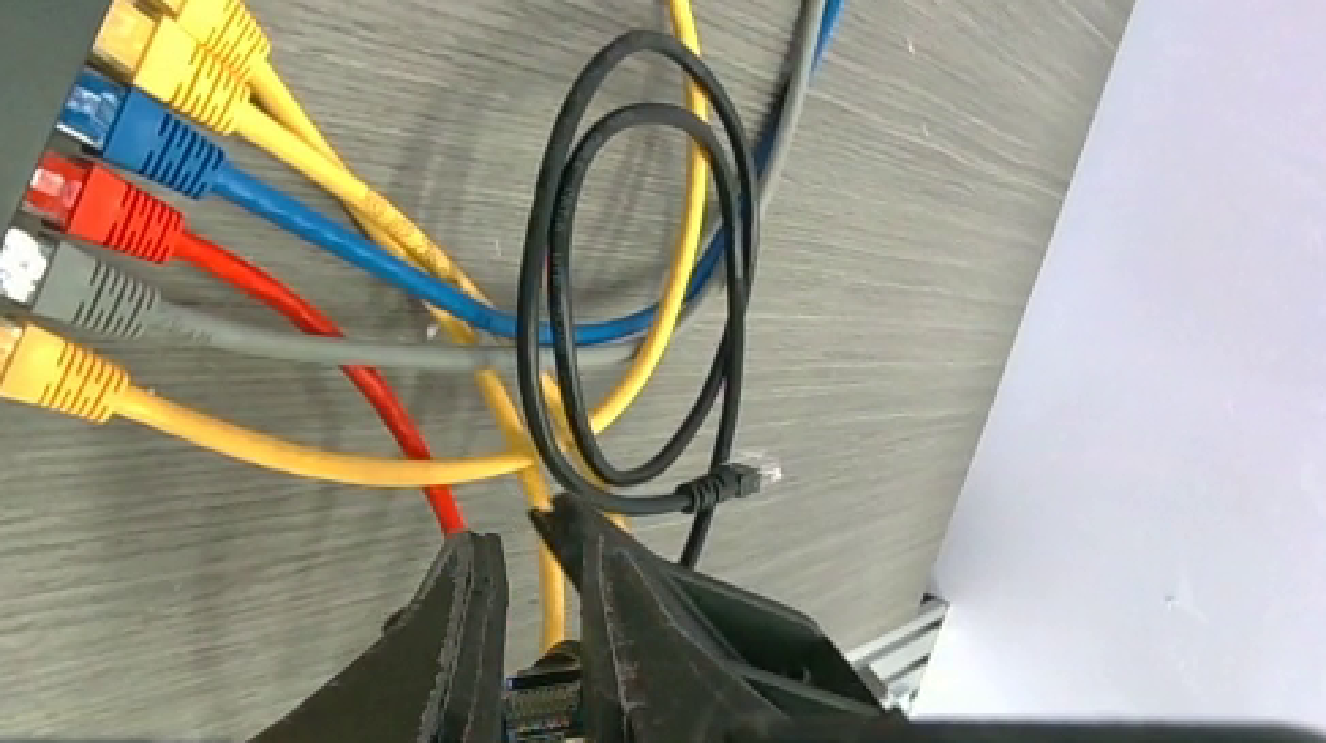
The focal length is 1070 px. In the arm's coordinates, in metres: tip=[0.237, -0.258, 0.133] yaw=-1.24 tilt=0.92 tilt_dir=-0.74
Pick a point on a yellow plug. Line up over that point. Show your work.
Yellow plug: at (25, 363)
Going straight down, the gripper lands at: (106, 347)
Error right in the image ≈ -0.026 m
Error up in the image ≈ 0.012 m
Image right, in the arm's axes = (cos(yaw), sin(yaw)) = (cos(-1.24), sin(-1.24)) = (0.325, -0.946)
Image up, in the arm's axes = (-sin(yaw), cos(yaw)) = (0.946, 0.325)
Move = error right × image right + error up × image up = -0.026 × (0.325, -0.946) + 0.012 × (0.946, 0.325) = (0.003, 0.028) m
Target = tip + move = (0.237, -0.258) + (0.003, 0.028) = (0.240, -0.230) m
Distance to move = √(0.003² + 0.028²) = 0.028 m
Lined up to begin with (within 0.02 m)? 0.028 ≥ 0.02, so no
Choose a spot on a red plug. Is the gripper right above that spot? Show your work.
Red plug: at (80, 197)
Going straight down, the gripper lands at: (106, 347)
Error right in the image ≈ -0.009 m
Error up in the image ≈ 0.037 m
Image right, in the arm's axes = (cos(yaw), sin(yaw)) = (cos(-1.24), sin(-1.24)) = (0.325, -0.946)
Image up, in the arm's axes = (-sin(yaw), cos(yaw)) = (0.946, 0.325)
Move = error right × image right + error up × image up = -0.009 × (0.325, -0.946) + 0.037 × (0.946, 0.325) = (0.032, 0.021) m
Target = tip + move = (0.237, -0.258) + (0.032, 0.021) = (0.269, -0.237) m
Distance to move = √(0.032² + 0.021²) = 0.038 m
Lined up (within 0.02 m)? 0.038 ≥ 0.02, so no
